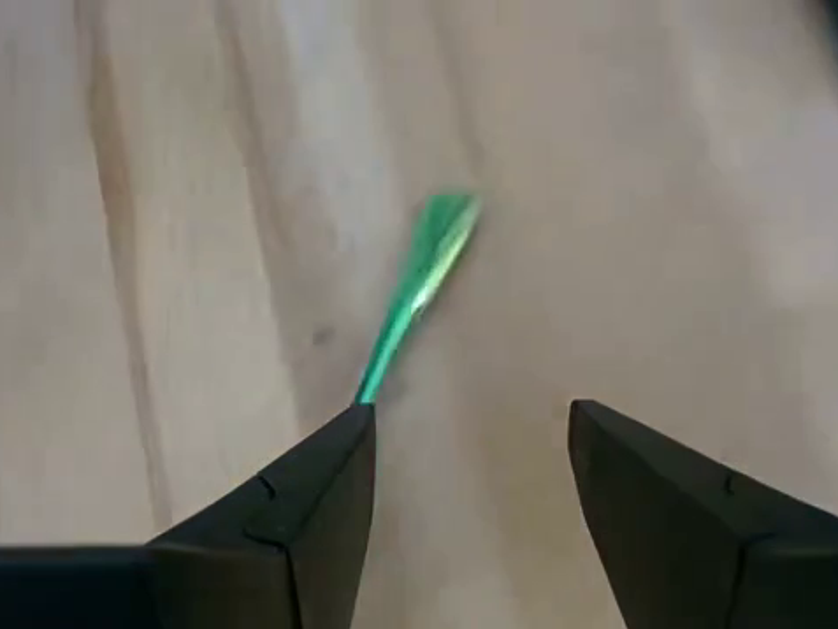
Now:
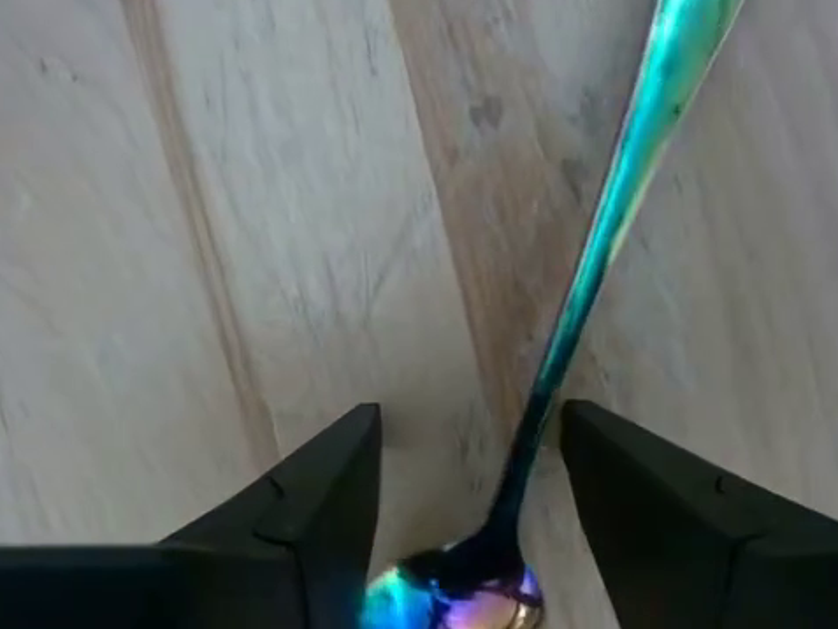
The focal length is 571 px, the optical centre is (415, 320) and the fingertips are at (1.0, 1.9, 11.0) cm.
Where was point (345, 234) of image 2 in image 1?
[234, 414]
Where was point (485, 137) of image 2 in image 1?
[321, 354]
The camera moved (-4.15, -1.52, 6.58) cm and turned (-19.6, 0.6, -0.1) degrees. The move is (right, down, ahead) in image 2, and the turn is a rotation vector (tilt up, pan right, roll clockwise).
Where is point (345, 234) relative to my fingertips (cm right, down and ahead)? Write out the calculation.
Same point in image 1: (234, 414)
Lens distortion: small
Without the rotation = (234, 414) rotated by (19.6, -0.6, 0.1) degrees = (227, 216)
Parallax in x = 227 − 345 = -118 px
Pixels from centre = 227 − 415 = -188 px
Depth = (focal length × move right − pixels from centre × move ahead) / parallax = (571 × (-4.15) − (-188) × 6.58) / (-118) = (-2369.65 − (-1237.04)) / (-118) = -1132.61 / (-118) = 9.6 cm
Right of the camera = (x − centre x) × depth / focal length = (345 − 415) × 9.6 / 571 = -1.2 cm
Down from the camera = (y − centre y) × depth / focal length = (234 − 320) × 9.6 / 571 = -1.4 cm
From the fingertips = (right, down, depth) − fingertips = (-1.2, -1.4, 9.6) − (1.0, 1.9, 11.0) = (-2.2, -3.3, -1.4) cm
Between the fingers? no
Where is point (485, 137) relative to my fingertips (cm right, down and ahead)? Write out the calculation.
Same point in image 1: (321, 354)
Lens distortion: small
Without the rotation = (321, 354) rotated by (19.6, -0.6, 0.1) degrees = (311, 154)
Parallax in x = 311 − 485 = -174 px
Pixels from centre = 311 − 415 = -104 px
Depth = (focal length × move right − pixels from centre × move ahead) / parallax = (571 × (-4.15) − (-104) × 6.58) / (-174) = (-2369.65 − (-684.32)) / (-174) = -1685.33 / (-174) = 9.7 cm
Right of the camera = (x − centre x) × depth / focal length = (485 − 415) × 9.7 / 571 = 1.2 cm
Down from the camera = (y − centre y) × depth / focal length = (137 − 320) × 9.7 / 571 = -3.1 cm
From the fingertips = (right, down, depth) − fingertips = (1.2, -3.1, 9.7) − (1.0, 1.9, 11.0) = (0.2, -5.0, -1.3) cm
Between the fingers? no
